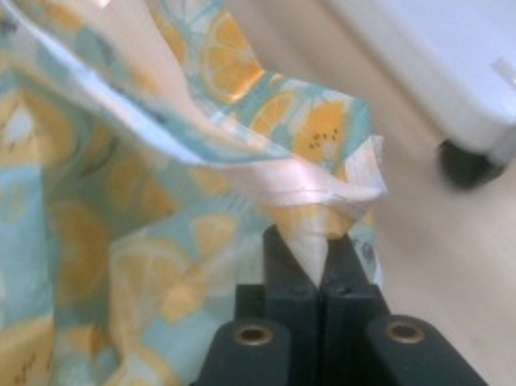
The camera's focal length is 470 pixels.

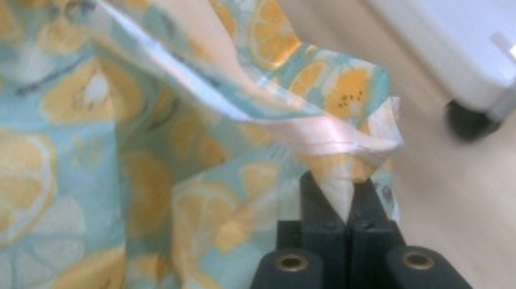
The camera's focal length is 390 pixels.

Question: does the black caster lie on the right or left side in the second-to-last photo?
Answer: Right

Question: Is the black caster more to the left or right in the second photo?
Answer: Right

